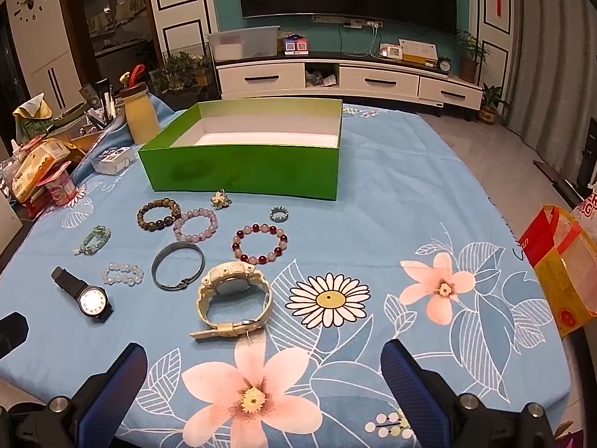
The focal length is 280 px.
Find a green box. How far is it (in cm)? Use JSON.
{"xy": [225, 145], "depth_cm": 30.9}
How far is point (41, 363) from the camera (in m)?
0.217
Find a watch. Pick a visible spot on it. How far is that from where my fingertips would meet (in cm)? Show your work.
Where the fingertips would meet: at (268, 340), depth: about 12.9 cm
Watch: at (233, 276), depth: about 22.8 cm
Forward = object depth - fingertip depth = 22.8 - 12.9 = 9.9 cm
Right of the fingertips: about -2.8 cm
Down from the fingertips: about -2.6 cm
Distance = sqrt(forward^2 + right^2 + down^2) = sqrt(9.9^2 + (-2.8)^2 + (-2.6)^2) = 10.6 cm
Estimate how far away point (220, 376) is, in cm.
20.7
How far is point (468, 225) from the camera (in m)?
0.287
